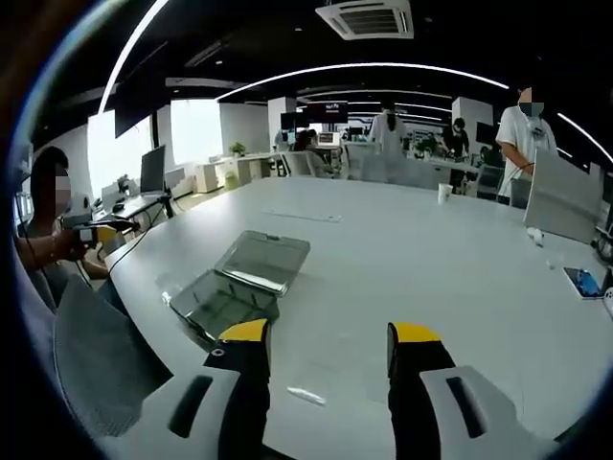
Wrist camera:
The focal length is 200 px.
| foreground pick, the spot at (364, 174) vs the spot at (260, 93) | spot at (364, 174) |
| distance from camera to the spot at (446, 109) (cm) | 433 |
| closer to camera (the spot at (344, 187) vs the spot at (263, 101)) | spot at (344, 187) |
| line length the spot at (344, 187) to the spot at (263, 101) (cm) | 636 |
| camera-to-spot at (351, 152) distance (cm) | 196 |
| straight-line distance the spot at (351, 152) to the spot at (260, 93) (cm) | 487 |
| the spot at (187, 259) to the spot at (446, 109) straight line (cm) | 680 |
| the spot at (187, 259) distance from lens (cm) | 46 |
